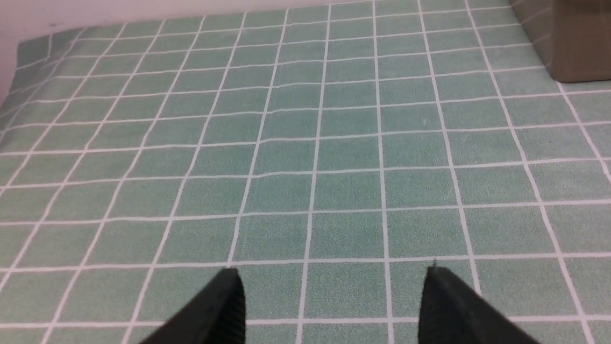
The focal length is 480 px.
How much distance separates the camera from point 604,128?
1.103ft

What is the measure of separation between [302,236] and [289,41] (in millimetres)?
253

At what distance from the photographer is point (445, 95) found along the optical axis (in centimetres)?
38.6

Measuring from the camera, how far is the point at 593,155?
0.318m

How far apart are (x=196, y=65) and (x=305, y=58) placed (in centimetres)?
10.4

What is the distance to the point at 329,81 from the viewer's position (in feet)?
1.377

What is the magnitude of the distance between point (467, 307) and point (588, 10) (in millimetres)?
312

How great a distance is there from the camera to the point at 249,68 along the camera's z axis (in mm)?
453

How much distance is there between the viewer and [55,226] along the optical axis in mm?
326

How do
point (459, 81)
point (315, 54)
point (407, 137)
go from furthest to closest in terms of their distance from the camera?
point (315, 54) > point (459, 81) > point (407, 137)

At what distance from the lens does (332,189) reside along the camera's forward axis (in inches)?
12.69

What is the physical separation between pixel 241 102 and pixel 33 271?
198mm

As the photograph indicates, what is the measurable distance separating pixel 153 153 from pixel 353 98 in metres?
0.163

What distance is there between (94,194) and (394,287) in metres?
0.218

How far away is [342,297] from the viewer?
25.9cm

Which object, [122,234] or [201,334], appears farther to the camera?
[122,234]

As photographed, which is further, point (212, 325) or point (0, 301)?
point (0, 301)

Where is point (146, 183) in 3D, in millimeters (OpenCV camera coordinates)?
(-113, 8, 349)

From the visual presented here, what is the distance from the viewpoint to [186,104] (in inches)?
16.52

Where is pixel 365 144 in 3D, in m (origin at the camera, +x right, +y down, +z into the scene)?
(0.044, -0.020, 0.353)

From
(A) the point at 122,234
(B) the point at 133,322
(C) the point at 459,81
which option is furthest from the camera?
(C) the point at 459,81

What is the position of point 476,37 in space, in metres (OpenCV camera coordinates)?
(0.158, -0.124, 0.448)

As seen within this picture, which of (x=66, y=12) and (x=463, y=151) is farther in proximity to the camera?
(x=66, y=12)
